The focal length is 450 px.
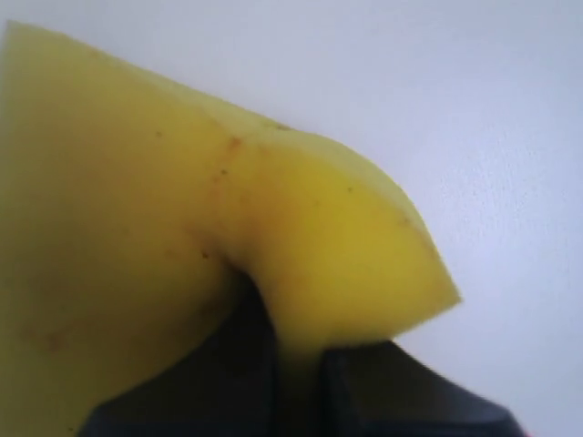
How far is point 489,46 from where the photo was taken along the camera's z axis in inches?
5.99

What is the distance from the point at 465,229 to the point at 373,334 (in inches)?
3.04

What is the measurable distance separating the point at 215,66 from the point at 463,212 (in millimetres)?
98

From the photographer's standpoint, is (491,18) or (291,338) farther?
(491,18)

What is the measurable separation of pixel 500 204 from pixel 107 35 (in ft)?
0.48

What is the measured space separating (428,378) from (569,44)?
0.434ft

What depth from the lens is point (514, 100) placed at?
15.3 cm

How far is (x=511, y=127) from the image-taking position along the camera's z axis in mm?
153

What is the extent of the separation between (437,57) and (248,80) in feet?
0.21

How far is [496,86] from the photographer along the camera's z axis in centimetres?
15.3

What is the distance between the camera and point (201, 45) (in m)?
0.15

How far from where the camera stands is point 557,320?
0.515 ft

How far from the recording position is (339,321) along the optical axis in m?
0.09

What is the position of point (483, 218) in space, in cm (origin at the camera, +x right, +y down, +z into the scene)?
(6.6, 0.6, 15.5)

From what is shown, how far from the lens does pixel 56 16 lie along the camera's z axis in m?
0.15

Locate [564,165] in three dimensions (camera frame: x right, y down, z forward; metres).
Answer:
(0.093, -0.012, 0.154)

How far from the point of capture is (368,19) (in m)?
0.15

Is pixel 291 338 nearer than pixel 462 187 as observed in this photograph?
Yes

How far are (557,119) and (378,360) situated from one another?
0.383 ft

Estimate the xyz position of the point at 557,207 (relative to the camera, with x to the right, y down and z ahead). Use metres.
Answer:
(0.091, 0.002, 0.155)
